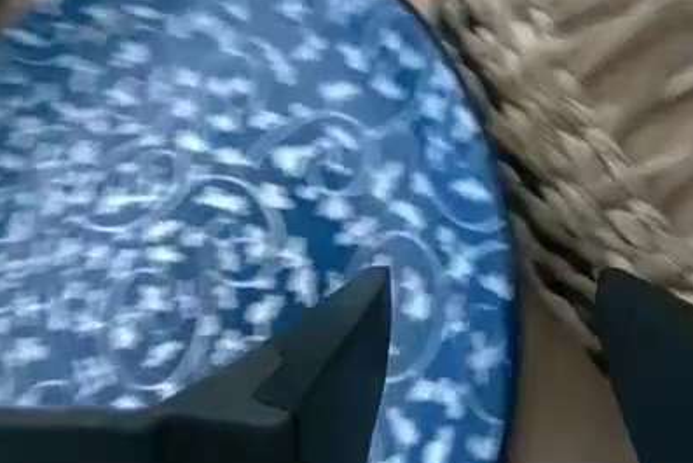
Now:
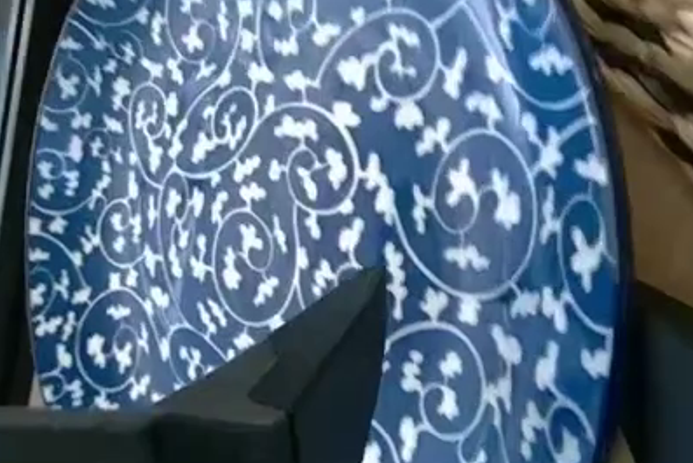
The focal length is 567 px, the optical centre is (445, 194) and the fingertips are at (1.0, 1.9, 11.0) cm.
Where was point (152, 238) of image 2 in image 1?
[32, 285]
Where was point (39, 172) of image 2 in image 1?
out of view
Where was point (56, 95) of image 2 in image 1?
out of view
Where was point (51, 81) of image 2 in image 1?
out of view
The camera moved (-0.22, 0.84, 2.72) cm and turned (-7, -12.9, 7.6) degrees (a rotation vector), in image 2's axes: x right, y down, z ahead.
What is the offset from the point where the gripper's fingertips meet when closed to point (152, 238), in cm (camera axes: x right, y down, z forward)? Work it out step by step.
Same point in image 1: (32, 285)
Lens distortion: too large to triangulate
Estimated depth ≈ 18.0 cm
Right of the camera = (x - centre x) × depth / focal length = (152 - 445) × 18.0 / 567 = -9.3 cm
Down from the camera = (y - centre y) × depth / focal length = (238 - 194) × 18.0 / 567 = 1.4 cm
Offset = (right, down, depth) - fingertips = (-9.3, 1.4, 18.0) - (1.0, 1.9, 11.0) = (-10.3, -0.5, 7.0) cm
Would the fingertips close on that exact spot? no
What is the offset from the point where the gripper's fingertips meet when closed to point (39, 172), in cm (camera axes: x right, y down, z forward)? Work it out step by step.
Same point in image 1: out of view, so can't triangulate
Estimated depth ≈ 19.9 cm
Right of the camera ≈ -14.4 cm
Down from the camera ≈ -0.8 cm
Offset = (right, down, depth) - fingertips = (-14.4, -0.8, 19.9) - (1.0, 1.9, 11.0) = (-15.4, -2.7, 8.9) cm
Would the fingertips close on that exact spot? no
